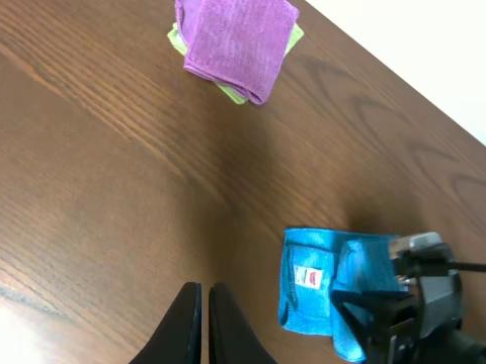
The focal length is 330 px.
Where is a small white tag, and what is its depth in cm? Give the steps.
Position in the image: (307, 274)
Edge pixels: (294, 275), (321, 280)
Apparent span = √((321 − 294)² + (280 − 275)²) = 27 px
Physical span ≈ 3.1 cm
Distance = focal length × physical span / apparent span = 330 × 3.1 / 27 = 37.9 cm
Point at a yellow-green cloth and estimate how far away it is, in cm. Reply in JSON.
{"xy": [174, 36], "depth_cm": 41.2}
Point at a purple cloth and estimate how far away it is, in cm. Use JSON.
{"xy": [235, 30], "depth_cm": 37.5}
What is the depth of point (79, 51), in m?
0.376
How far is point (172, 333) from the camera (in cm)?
6.4
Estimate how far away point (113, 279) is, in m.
0.330
